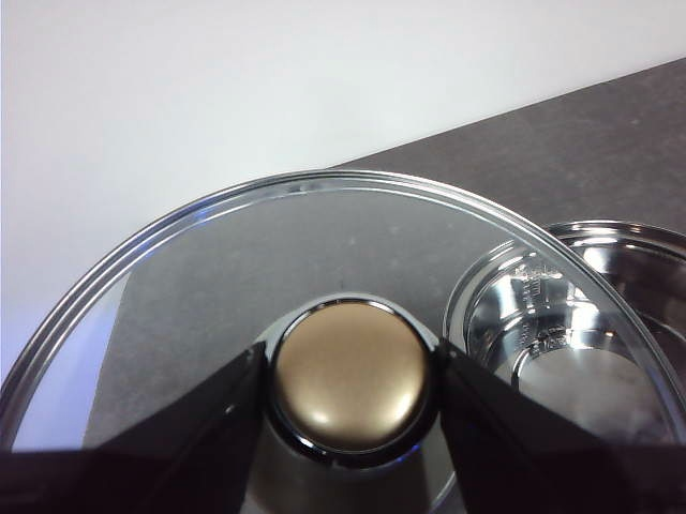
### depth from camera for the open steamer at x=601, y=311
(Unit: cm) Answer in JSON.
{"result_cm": 16.5}

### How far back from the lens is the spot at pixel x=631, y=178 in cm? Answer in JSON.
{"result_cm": 66.3}

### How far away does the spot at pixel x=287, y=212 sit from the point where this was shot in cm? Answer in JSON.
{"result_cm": 81.4}

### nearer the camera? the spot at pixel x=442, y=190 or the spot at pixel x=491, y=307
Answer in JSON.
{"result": "spot at pixel x=442, y=190"}

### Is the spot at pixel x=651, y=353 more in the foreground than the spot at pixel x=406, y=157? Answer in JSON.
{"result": true}

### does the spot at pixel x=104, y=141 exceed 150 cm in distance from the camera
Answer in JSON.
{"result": false}

